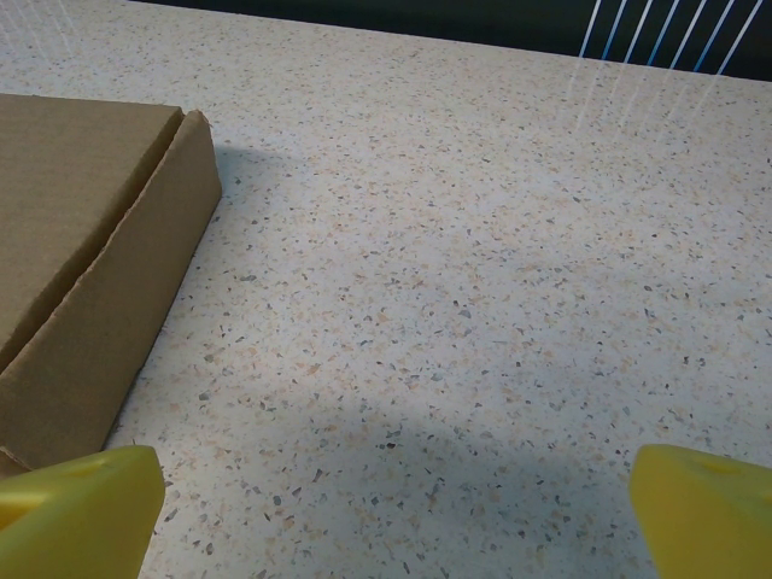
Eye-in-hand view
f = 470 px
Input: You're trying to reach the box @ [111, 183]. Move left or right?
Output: left
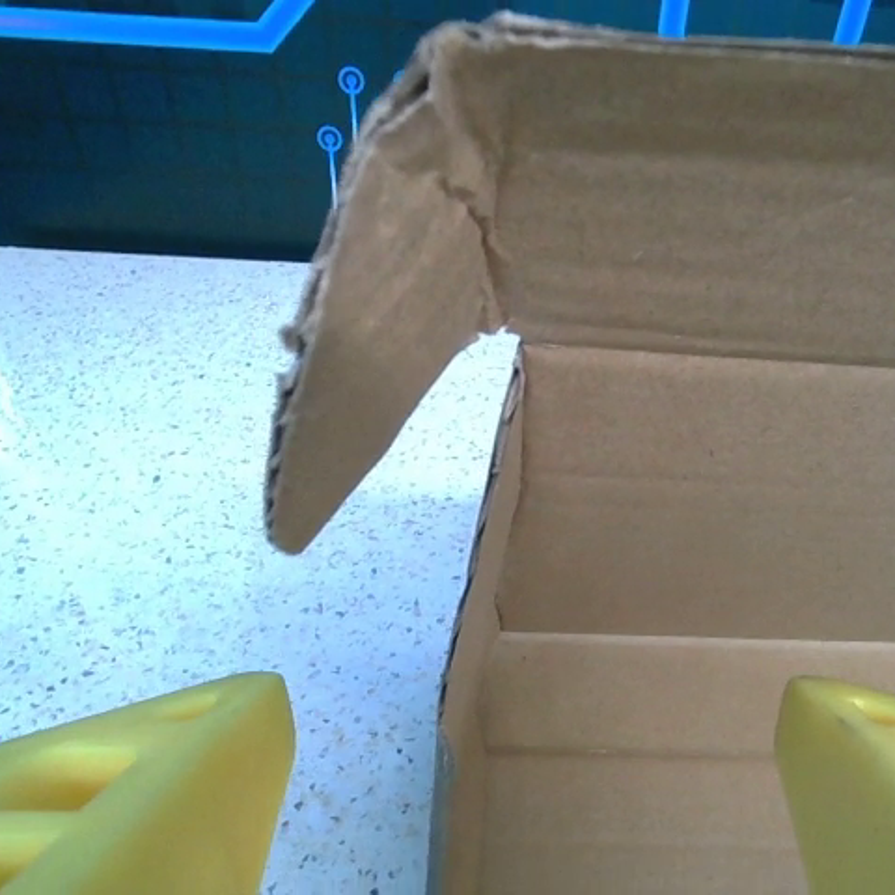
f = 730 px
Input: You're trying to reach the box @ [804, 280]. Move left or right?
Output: right
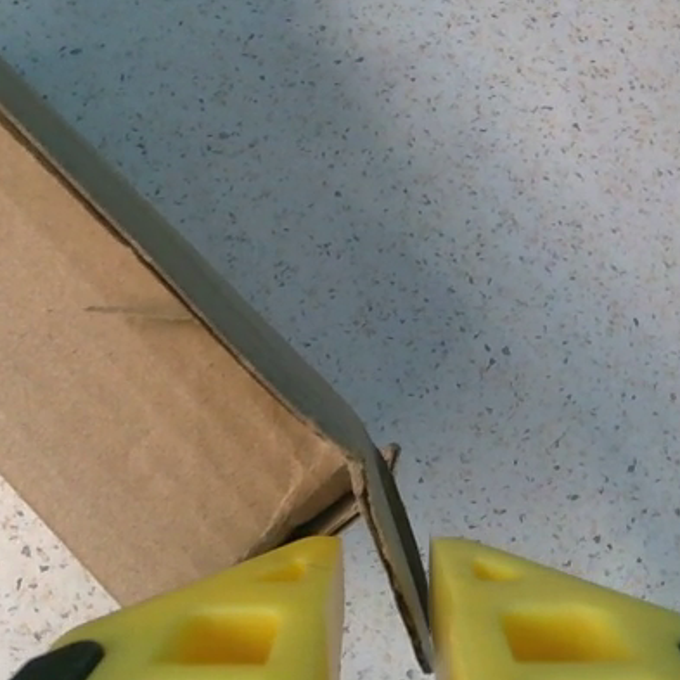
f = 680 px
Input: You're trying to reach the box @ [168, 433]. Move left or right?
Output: left
